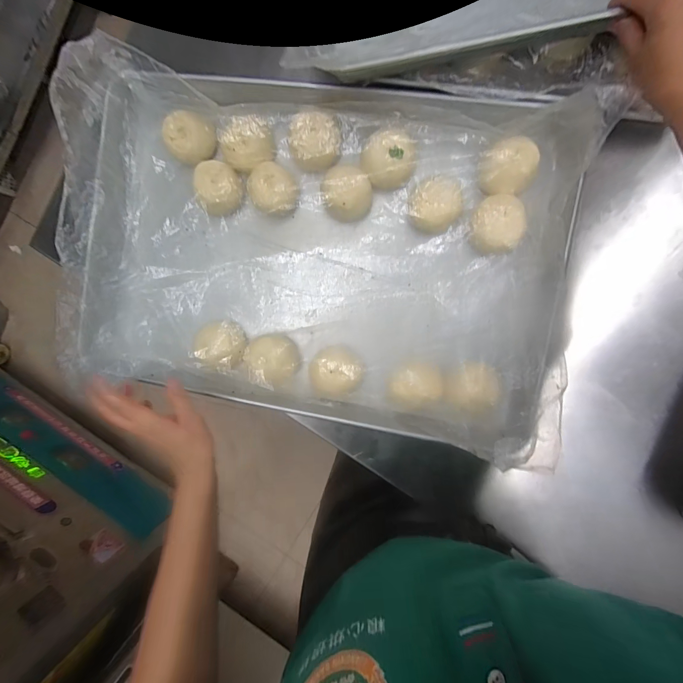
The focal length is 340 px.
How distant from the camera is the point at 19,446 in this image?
1.219 m

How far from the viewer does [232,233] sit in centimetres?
47.5

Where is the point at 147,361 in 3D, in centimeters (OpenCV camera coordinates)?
(-26.8, 2.8, 47.1)

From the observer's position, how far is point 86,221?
461 millimetres

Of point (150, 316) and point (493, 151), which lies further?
point (150, 316)

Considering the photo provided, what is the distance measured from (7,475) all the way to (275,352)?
3.942ft

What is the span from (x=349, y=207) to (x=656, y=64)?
30.4cm

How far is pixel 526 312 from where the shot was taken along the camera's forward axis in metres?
0.404

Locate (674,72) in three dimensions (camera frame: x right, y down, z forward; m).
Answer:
(0.278, -0.225, 0.284)

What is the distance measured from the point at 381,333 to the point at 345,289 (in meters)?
0.078

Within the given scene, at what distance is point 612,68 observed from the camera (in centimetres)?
38.7

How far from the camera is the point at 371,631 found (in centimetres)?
20.1

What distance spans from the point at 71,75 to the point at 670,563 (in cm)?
93.9

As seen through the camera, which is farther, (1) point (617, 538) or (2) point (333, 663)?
(1) point (617, 538)

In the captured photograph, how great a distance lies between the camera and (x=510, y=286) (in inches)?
16.41

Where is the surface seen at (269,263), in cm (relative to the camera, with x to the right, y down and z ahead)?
(-10.3, -11.1, 48.2)

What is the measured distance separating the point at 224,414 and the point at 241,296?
1034mm

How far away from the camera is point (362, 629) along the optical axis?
8.06 inches

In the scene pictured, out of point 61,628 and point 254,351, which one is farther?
point 61,628

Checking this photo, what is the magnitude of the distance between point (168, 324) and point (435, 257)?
38.4 cm

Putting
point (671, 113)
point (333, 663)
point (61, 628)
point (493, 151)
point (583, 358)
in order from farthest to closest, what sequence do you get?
point (61, 628) → point (583, 358) → point (493, 151) → point (671, 113) → point (333, 663)

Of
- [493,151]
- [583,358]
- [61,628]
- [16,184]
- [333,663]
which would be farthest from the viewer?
[16,184]

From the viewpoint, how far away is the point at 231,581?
4.725ft
